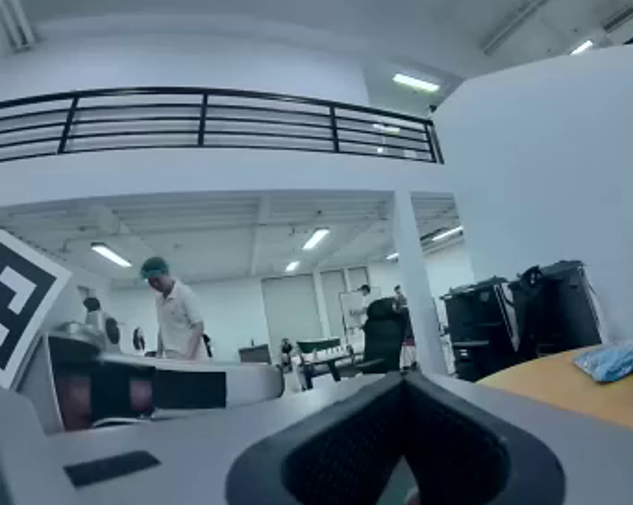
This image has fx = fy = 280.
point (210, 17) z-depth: 3.31 meters
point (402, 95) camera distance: 5.24 meters
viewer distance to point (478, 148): 2.74 meters
